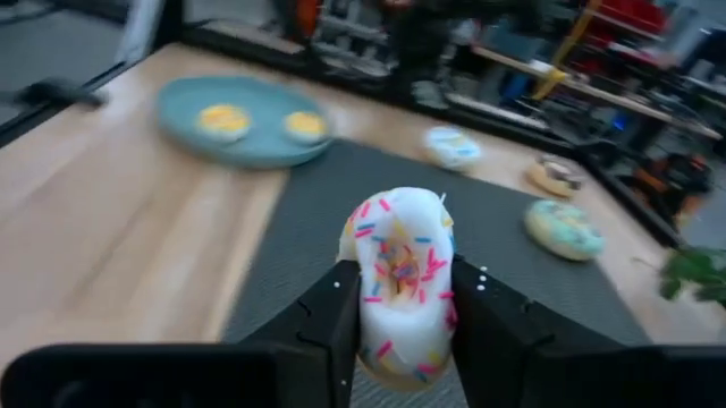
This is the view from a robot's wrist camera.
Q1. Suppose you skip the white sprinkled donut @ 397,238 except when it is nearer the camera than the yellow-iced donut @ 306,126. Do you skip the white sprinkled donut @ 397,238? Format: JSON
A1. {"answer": "no"}

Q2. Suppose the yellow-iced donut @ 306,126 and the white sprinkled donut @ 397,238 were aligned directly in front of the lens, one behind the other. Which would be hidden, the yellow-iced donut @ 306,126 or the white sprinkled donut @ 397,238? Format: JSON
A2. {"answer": "the yellow-iced donut"}

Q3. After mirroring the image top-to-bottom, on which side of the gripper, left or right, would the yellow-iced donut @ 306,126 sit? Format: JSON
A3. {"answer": "left"}

